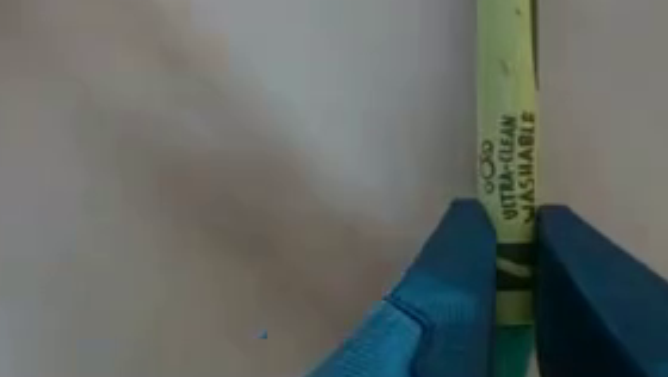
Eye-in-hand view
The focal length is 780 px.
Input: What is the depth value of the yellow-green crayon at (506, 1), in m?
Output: Roughly 0.100 m.
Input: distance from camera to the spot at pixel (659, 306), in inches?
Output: It's roughly 2.9 in from the lens.
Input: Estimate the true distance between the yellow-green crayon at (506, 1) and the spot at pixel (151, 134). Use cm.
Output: It's about 5.8 cm.
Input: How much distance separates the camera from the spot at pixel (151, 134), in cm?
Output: I'd say 12.4 cm.
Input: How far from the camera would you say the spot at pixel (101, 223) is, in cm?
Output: It's about 12.7 cm away.
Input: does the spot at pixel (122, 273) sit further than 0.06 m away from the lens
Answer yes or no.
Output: yes
